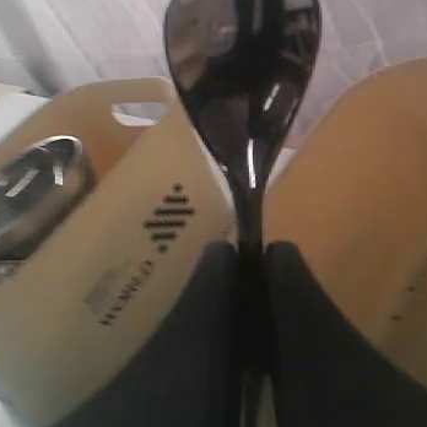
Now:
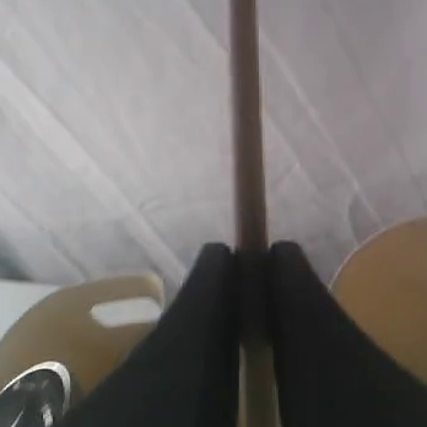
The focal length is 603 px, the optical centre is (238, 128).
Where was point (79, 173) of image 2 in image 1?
[127, 4]
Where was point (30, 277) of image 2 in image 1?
hidden
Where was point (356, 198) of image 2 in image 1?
[377, 56]
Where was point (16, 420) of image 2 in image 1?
[32, 174]
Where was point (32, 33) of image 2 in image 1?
out of view
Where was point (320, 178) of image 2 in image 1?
[346, 32]
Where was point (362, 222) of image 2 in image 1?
hidden
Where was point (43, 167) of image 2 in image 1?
out of view
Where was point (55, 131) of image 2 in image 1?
out of view
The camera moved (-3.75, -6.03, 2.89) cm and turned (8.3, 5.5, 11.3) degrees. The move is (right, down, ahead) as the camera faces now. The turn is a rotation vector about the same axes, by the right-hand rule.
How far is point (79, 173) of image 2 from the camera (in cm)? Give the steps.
Match in image 1: (127, 4)
Lens distortion: small
Corrected for the turn = (127, 4) rotated by (-8.3, -5.5, -11.3) degrees = (55, 121)
Parallax in y = 121 − 173 = -52 px
Pixels from centre = 121 − 128 = -7 px
Depth = (focal length × move down − pixels from centre × move ahead) ÷ parallax = (603 × (-6.03) − (-7) × 2.89) ÷ (-52) = (-3636.09 − (-20.23)) ÷ (-52) = -3615.86 ÷ (-52) = 69.5 cm
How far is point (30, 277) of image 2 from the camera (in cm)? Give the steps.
Match in image 1: hidden, so can't triangulate
Depth ≈ 93.1 cm
